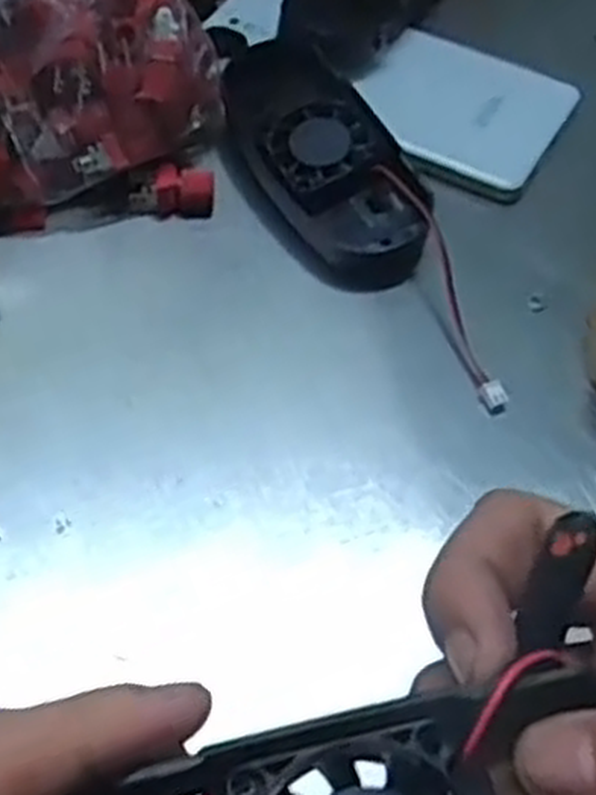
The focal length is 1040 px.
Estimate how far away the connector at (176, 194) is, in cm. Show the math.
Opposite edges: (128, 192), (215, 194)
Physical size ≈ 3.4 cm
Apparent size = √((215 − 128)² + (194 − 192)²) = 87 px
Depth = focal length × physical size / apparent size = 1040 × 3.4 / 87 = 40.6 cm
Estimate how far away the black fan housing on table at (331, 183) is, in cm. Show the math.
Opposite edges: (236, 55), (408, 280)
Physical size ≈ 11.1 cm
Apparent size = √((408 − 236)² + (280 − 55)²) = 283 px
Depth = focal length × physical size / apparent size = 1040 × 11.1 / 283 = 40.8 cm
